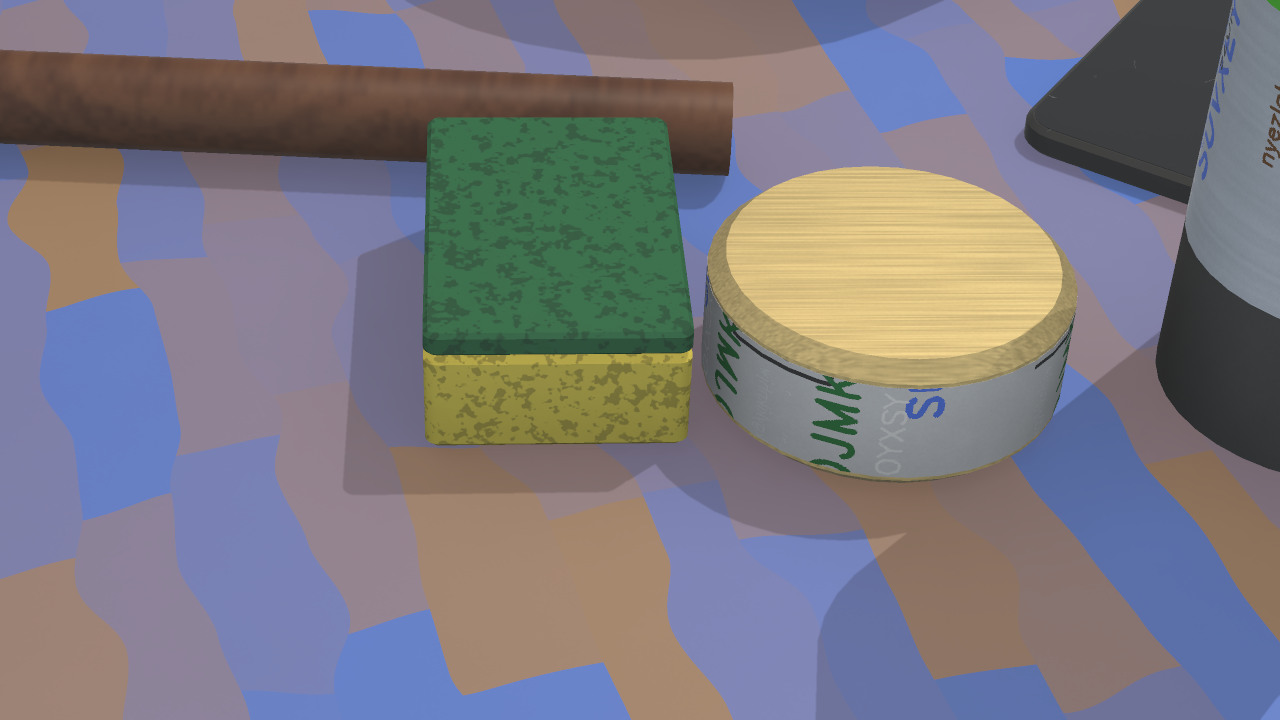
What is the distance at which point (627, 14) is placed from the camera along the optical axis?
0.679m

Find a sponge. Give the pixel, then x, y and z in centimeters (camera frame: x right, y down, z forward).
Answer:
(554, 283), at (-1.9, -1.7, 51.1)

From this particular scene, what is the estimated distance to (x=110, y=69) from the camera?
23.36 inches

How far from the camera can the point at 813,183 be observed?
54.4 cm

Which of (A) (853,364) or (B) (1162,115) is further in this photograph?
(B) (1162,115)

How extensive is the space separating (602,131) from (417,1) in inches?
5.48

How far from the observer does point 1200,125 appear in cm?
62.4

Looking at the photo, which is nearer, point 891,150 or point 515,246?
point 515,246

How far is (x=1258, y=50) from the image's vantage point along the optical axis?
1.566 feet

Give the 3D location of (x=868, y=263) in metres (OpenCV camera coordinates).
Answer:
(0.052, -0.022, 0.518)

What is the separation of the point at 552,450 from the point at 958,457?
9.1cm

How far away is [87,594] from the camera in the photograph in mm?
473

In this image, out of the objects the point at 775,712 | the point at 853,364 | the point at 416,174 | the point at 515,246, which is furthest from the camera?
the point at 416,174

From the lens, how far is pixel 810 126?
0.632m

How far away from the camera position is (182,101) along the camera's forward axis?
591mm

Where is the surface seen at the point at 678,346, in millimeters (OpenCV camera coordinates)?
(8, -3, 500)

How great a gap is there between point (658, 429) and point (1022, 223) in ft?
0.328
